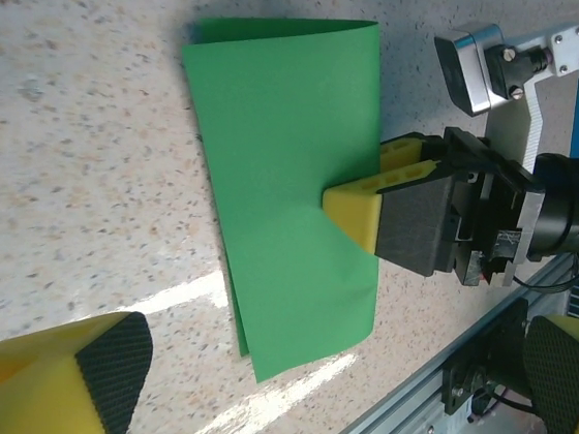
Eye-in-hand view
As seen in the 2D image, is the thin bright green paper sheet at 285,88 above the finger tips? Yes.
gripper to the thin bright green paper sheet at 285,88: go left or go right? The thin bright green paper sheet at 285,88? left.
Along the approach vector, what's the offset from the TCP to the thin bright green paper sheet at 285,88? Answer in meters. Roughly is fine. 0.13 meters ahead.
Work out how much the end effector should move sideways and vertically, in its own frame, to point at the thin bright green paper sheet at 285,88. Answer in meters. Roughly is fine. Move 0.03 meters left and 0.03 meters up.
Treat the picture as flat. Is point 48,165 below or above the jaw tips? Point 48,165 appears above the jaw tips in the picture.
